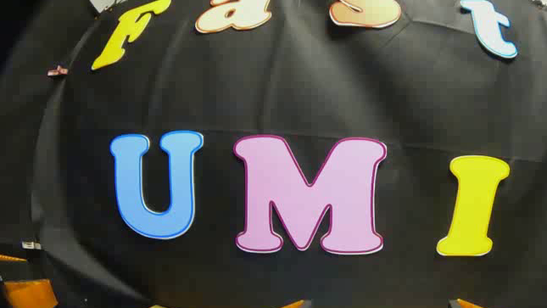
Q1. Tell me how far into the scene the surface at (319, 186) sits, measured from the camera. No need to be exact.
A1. About 63 cm.

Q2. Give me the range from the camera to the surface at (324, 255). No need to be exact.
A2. About 62 cm.

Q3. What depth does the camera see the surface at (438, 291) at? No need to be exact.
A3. About 54 cm.

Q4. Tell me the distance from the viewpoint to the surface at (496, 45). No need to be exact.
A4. About 59 cm.

